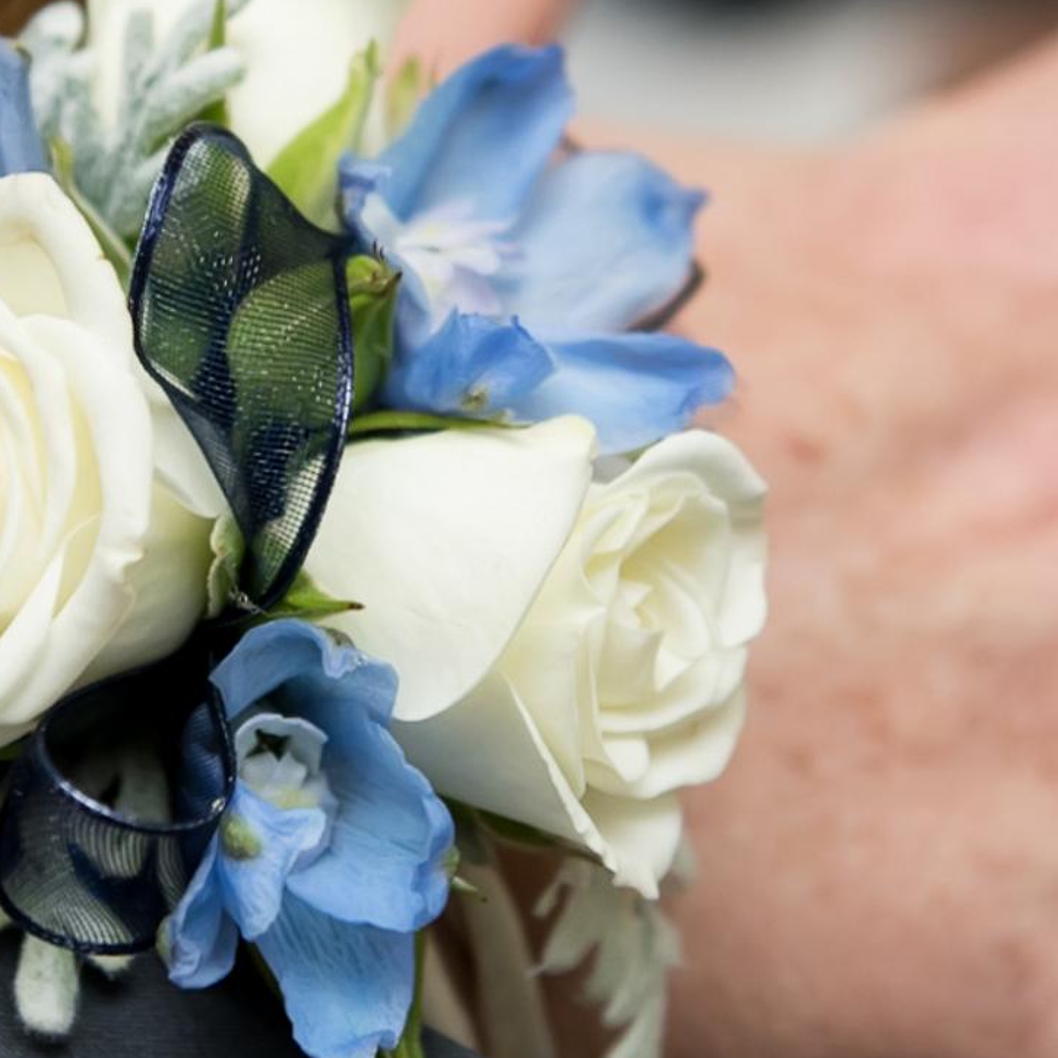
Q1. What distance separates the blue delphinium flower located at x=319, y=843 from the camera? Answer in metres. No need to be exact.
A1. Roughly 0.21 metres from the viewpoint.

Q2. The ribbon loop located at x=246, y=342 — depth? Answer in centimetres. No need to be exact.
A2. Approximately 21 centimetres.

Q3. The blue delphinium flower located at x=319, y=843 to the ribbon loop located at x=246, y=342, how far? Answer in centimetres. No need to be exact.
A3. Estimated: 4 centimetres.

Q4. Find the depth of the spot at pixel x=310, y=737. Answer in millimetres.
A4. Somewhere near 207 millimetres.

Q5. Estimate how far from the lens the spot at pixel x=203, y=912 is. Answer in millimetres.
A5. It's roughly 205 millimetres from the lens.

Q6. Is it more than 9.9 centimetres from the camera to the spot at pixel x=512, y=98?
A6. Yes.

